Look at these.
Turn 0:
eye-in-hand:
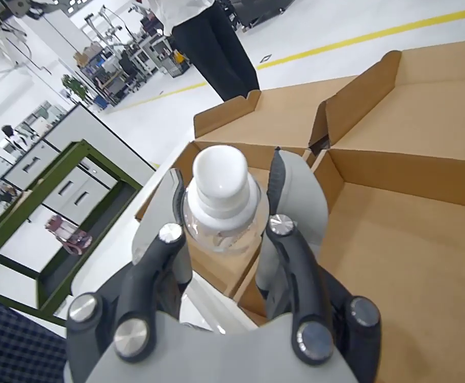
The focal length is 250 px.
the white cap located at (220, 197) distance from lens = 0.09 m
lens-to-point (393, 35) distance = 1.44 m
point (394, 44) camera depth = 1.39 m
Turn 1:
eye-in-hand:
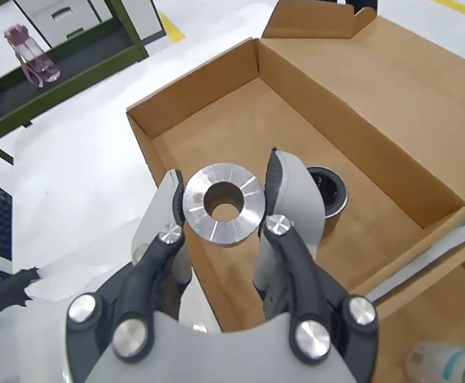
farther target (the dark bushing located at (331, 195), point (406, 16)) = point (406, 16)
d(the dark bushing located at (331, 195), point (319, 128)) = 0.13 m
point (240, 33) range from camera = 0.44 m
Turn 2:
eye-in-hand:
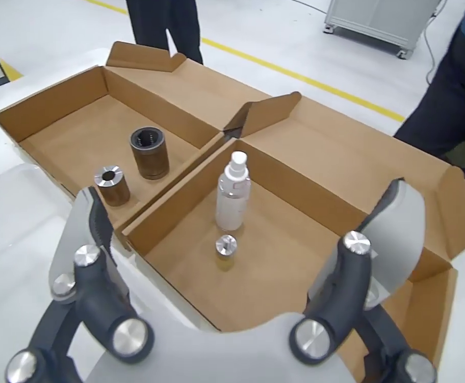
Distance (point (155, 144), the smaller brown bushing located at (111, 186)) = 0.08 m
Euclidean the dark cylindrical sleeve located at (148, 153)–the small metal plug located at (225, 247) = 0.17 m
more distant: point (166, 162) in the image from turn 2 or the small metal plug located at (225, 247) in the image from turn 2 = point (166, 162) in the image from turn 2
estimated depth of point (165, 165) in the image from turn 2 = 0.39 m
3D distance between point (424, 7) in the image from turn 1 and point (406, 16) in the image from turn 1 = 0.16 m
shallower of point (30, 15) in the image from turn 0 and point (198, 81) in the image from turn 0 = point (30, 15) in the image from turn 0
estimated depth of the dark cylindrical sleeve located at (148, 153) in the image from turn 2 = 0.35 m
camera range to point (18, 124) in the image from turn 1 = 0.79 m
